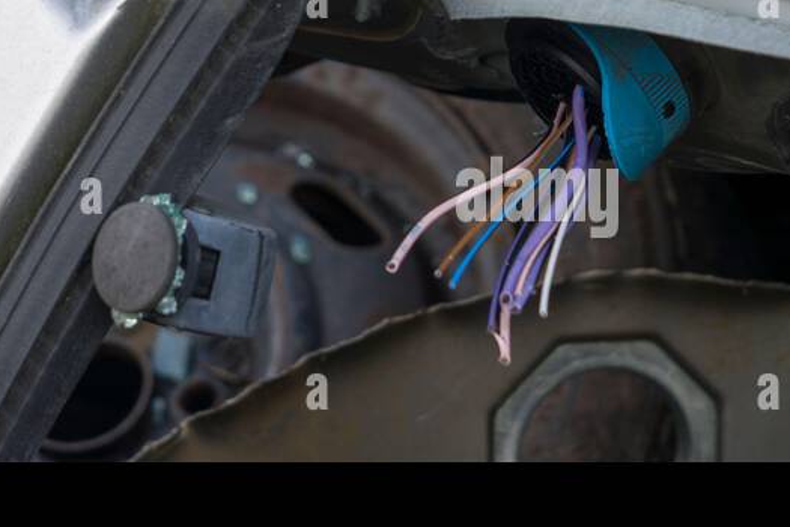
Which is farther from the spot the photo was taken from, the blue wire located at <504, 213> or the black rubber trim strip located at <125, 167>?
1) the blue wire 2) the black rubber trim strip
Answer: 1)
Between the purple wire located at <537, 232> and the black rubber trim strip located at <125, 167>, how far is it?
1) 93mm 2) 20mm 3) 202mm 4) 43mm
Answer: 3)
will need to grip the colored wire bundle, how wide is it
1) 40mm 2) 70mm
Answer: 1)
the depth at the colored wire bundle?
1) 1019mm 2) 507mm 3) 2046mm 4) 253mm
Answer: 1)
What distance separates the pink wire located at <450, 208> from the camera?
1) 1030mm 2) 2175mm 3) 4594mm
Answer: 1)
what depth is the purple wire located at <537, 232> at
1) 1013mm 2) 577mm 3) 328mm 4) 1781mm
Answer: 1)
